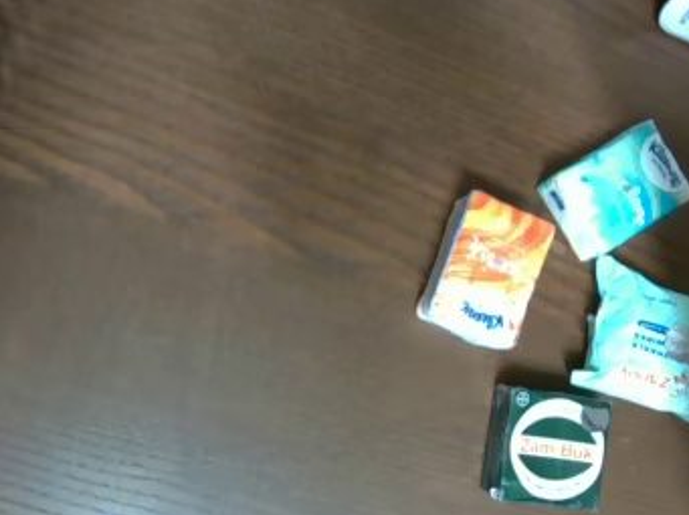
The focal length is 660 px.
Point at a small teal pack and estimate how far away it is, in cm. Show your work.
Pixel: (617, 186)
Edge pixels: (557, 227), (674, 158)
Apparent size = √((674 - 557)² + (227 - 158)²) = 136 px
Actual size ≈ 7.8 cm
Distance = focal length × actual size / apparent size = 660 × 7.8 / 136 = 37.9 cm
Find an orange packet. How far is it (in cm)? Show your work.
Pixel: (485, 271)
Edge pixels: (461, 338), (511, 204)
Apparent size = √((511 - 461)² + (338 - 204)²) = 143 px
Actual size ≈ 7.7 cm
Distance = focal length × actual size / apparent size = 660 × 7.7 / 143 = 35.5 cm
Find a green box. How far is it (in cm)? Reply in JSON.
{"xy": [550, 449], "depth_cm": 35.9}
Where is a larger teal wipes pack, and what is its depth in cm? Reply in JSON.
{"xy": [669, 352], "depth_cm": 36.8}
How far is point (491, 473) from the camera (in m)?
0.364
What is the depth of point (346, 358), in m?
0.361
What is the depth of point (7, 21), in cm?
32.8
